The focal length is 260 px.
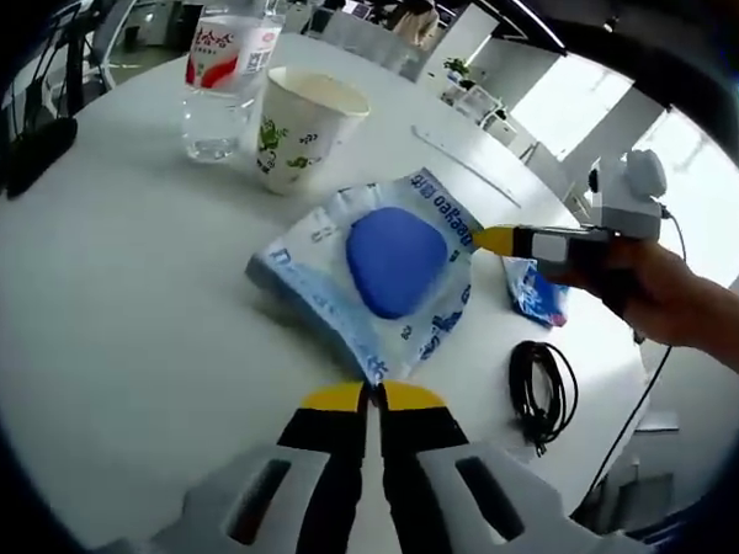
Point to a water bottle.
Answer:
(224, 69)

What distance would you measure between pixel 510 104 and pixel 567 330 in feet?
14.960

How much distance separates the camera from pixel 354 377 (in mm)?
135

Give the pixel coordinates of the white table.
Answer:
(121, 309)

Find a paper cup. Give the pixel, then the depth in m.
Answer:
(303, 124), 0.127 m

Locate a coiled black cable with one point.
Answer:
(541, 388)

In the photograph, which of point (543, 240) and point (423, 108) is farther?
point (423, 108)

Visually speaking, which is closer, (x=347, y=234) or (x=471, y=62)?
(x=347, y=234)

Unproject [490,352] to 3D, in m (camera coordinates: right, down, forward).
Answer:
(0.102, 0.064, 0.196)

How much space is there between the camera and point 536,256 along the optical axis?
175 millimetres

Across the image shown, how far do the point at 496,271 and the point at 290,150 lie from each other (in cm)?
24.3

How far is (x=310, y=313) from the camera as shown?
12.4 centimetres

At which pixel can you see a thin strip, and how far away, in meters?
(472, 169), 0.427 meters

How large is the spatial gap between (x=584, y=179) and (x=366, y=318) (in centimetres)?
318.1

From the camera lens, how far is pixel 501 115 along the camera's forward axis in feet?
8.370

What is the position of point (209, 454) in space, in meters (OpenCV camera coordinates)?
(-0.071, 0.080, 0.079)

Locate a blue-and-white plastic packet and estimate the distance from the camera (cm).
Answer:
[397, 265], 17.8 cm

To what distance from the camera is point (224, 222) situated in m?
0.144

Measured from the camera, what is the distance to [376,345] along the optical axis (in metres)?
0.145

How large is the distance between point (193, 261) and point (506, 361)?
249 mm

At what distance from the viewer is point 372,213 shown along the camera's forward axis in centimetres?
19.2

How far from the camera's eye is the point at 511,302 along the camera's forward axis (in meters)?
0.254

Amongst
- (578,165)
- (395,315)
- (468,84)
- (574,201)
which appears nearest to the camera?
(395,315)
